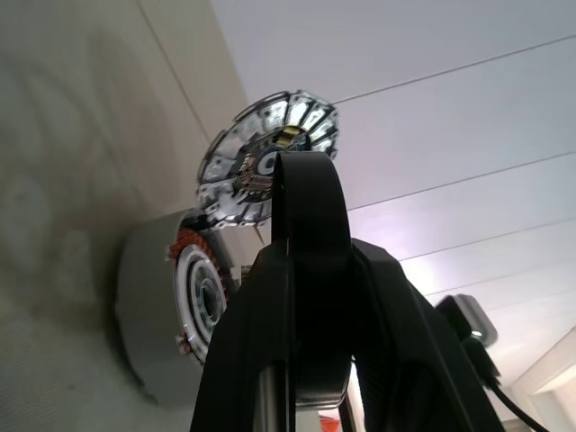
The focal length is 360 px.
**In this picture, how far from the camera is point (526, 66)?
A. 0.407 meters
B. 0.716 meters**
B

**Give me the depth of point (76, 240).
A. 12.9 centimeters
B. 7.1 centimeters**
A

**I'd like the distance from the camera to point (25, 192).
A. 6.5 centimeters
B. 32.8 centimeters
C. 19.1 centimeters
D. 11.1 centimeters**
D

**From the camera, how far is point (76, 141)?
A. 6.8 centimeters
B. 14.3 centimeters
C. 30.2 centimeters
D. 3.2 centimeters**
B

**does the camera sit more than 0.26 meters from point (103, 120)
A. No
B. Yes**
A

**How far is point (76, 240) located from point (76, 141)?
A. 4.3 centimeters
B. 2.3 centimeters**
A

